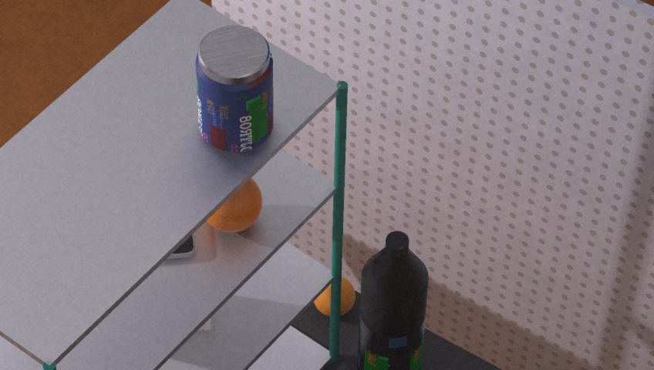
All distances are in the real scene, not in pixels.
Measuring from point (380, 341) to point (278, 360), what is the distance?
0.20 metres

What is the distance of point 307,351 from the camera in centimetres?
299.2

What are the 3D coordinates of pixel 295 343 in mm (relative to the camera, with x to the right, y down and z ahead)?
(-44, 222, 3000)

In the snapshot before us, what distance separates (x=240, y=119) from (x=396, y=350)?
0.55m

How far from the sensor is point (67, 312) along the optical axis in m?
2.33

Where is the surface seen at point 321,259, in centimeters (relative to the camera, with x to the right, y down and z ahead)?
(-0.8, 12.5, 359.9)

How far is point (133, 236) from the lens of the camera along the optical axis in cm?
240.1

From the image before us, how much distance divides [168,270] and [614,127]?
69.4 centimetres

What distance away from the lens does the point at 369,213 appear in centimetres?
342.2

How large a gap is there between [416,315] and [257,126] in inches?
18.72

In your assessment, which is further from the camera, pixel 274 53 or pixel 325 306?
pixel 325 306

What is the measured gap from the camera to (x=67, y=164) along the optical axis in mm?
2465

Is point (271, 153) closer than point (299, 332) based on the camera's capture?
Yes

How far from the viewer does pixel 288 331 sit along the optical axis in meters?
3.01

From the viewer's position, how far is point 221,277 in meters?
2.60

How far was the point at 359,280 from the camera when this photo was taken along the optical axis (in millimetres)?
3578

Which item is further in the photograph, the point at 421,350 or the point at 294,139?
the point at 294,139
